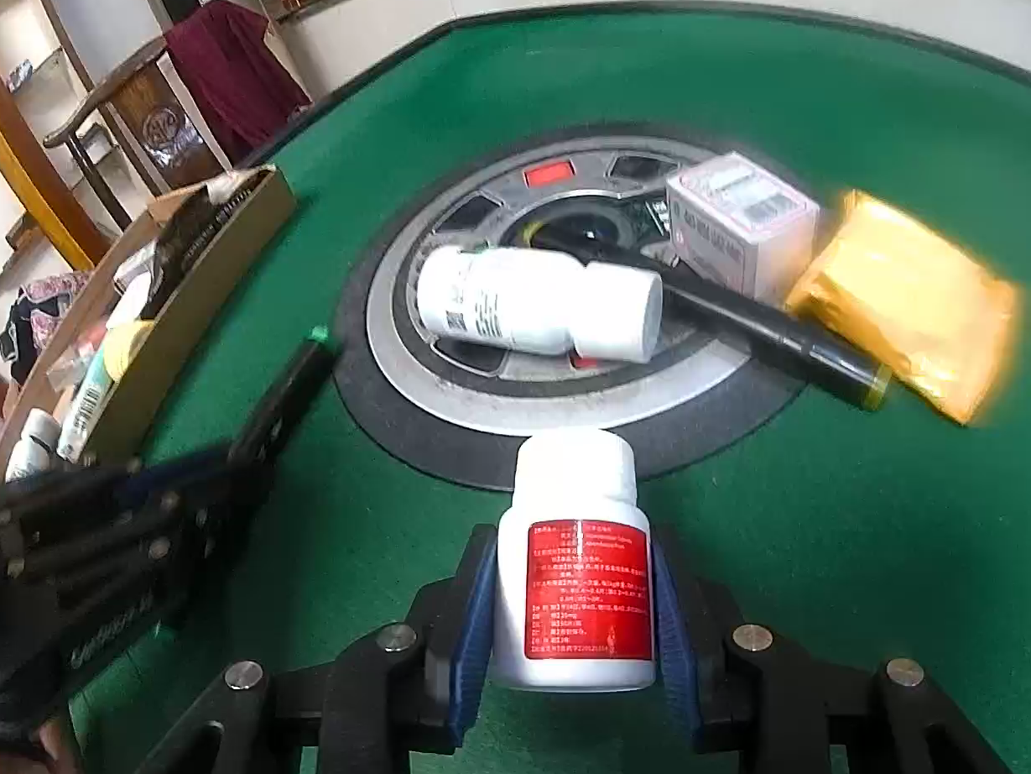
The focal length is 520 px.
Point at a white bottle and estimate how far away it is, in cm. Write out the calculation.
Position in the image: (537, 304)
Opposite edges: (533, 355), (544, 249)
Span in the image = sqrt((544 - 533)^2 + (355 - 249)^2) = 107 px
Real span ≈ 3.5 cm
Depth = focal length * real span / span in the image = 520 * 3.5 / 107 = 17.0 cm
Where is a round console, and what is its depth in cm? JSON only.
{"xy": [462, 397], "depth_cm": 18.2}
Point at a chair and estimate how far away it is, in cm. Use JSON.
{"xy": [166, 126], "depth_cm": 68.8}
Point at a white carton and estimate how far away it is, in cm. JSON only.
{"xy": [743, 220], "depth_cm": 15.3}
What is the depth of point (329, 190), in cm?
31.3
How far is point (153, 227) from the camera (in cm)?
33.9
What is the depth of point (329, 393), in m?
0.200
